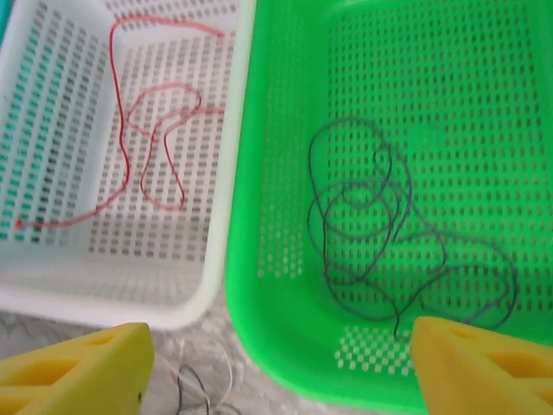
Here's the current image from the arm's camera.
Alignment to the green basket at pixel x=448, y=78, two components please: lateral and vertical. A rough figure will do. Move 15 centimetres right and 5 centimetres up.
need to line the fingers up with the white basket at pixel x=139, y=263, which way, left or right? Looks like left.
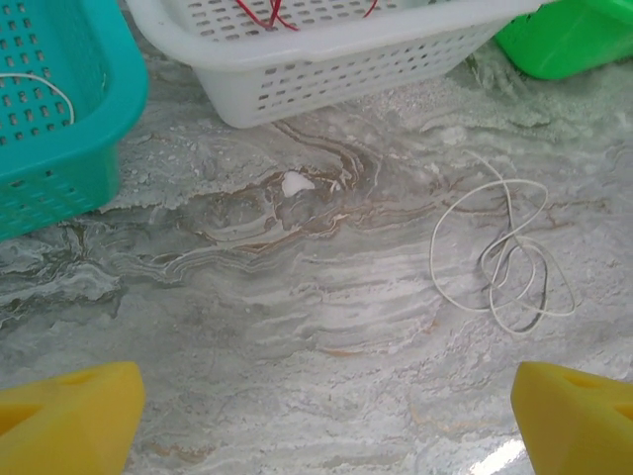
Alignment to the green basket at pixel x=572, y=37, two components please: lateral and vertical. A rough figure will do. Move 18 centimetres right and 8 centimetres up.
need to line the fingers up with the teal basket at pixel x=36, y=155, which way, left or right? Looks like left.
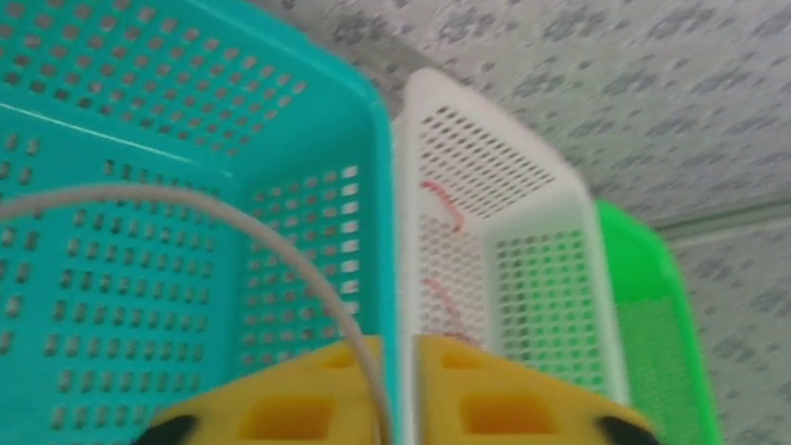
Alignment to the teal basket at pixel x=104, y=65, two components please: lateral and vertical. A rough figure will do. Move 14 centimetres left and 1 centimetre up.
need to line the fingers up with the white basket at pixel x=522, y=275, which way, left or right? Looks like right.
